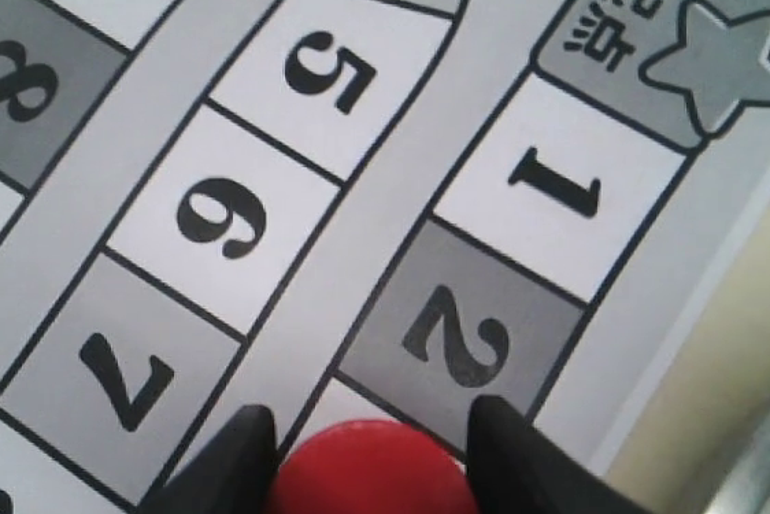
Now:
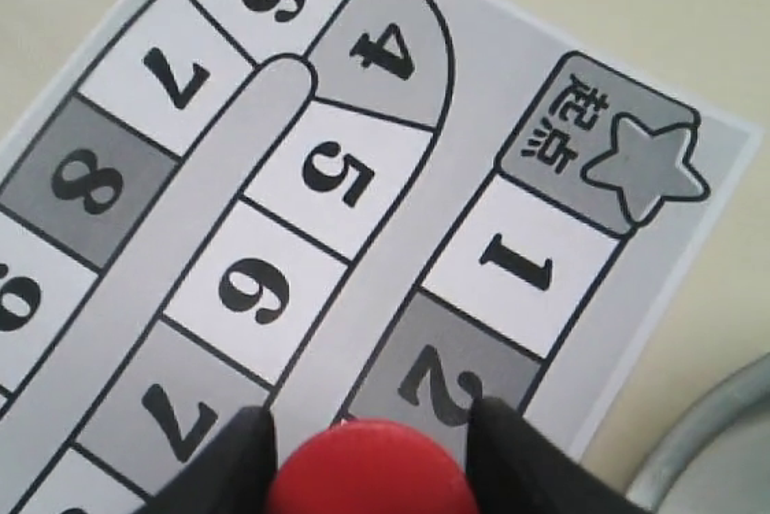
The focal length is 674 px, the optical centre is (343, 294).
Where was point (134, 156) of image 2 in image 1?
[73, 50]
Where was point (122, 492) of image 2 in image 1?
[53, 469]
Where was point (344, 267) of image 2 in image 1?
[336, 189]
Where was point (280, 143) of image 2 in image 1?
[256, 32]
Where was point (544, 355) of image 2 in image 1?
[588, 299]
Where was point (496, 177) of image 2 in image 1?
[531, 76]
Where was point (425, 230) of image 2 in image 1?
[439, 143]
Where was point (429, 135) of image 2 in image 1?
[447, 23]
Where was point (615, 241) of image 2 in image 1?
[681, 157]
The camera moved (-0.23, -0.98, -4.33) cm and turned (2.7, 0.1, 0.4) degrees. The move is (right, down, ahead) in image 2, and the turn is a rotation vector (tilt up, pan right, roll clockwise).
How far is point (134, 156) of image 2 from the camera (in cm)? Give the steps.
In image 1: (73, 50)
Lens distortion: small
Corrected for the turn = (73, 50) rotated by (-2.7, -0.1, -0.4) degrees = (74, 87)
Disparity in y = 87 - 156 = -69 px
Pixels from centre = 87 - 294 = -207 px
Depth = (focal length · move down - pixels from centre · move ahead) / disparity = (674 · (-0.98) - (-207) · (-4.33)) / (-69) = (-660.52 - 896.31) / (-69) = -1556.83 / (-69) = 22.6 cm
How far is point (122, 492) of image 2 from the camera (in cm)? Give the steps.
In image 1: (53, 469)
Lens distortion: small
Corrected for the turn = (53, 469) rotated by (-2.7, -0.1, -0.4) degrees = (49, 506)
Disparity in x = 49 - 122 = -73 px
Pixels from centre = 49 - 343 = -294 px
Depth = (focal length · move right - pixels from centre · move ahead) / disparity = (674 · (-0.23) - (-294) · (-4.33)) / (-73) = (-155.02 - 1273.02) / (-73) = -1428.04 / (-73) = 19.6 cm
